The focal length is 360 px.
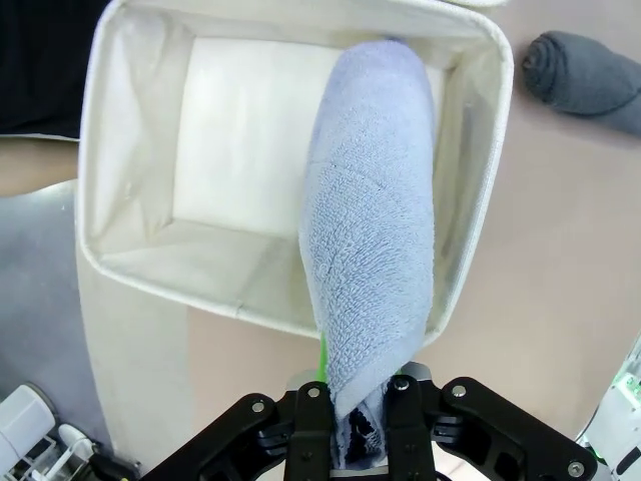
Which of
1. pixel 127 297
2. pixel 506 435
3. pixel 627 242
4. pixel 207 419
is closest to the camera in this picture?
pixel 506 435

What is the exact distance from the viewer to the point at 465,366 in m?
0.386

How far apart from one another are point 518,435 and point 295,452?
0.058 metres

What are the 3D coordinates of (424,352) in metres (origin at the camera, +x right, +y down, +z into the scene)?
(0.120, 0.123, 0.387)

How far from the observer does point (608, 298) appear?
1.103 feet

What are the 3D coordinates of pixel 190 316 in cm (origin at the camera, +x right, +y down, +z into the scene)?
(-15.4, 8.7, 41.3)

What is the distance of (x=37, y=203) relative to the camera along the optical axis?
145.3cm

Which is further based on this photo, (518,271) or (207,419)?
(207,419)

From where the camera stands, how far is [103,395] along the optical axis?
1.763 m

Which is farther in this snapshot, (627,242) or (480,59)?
(627,242)

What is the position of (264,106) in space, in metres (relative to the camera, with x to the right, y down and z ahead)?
(-0.051, -0.131, 0.327)

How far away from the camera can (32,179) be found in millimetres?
344

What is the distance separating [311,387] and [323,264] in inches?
1.72

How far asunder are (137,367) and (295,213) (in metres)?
1.686

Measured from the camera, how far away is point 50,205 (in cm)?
144.1

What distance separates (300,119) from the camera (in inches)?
12.86

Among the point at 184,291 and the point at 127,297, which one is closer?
the point at 184,291

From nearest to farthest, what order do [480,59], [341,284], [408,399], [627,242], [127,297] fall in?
[408,399] → [341,284] → [480,59] → [627,242] → [127,297]

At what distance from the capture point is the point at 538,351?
369 mm

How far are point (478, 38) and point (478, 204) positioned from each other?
0.105 meters

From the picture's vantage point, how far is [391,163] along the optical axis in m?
0.134

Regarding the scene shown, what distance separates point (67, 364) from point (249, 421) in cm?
234.4

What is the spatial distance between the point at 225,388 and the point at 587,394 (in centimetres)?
50.6
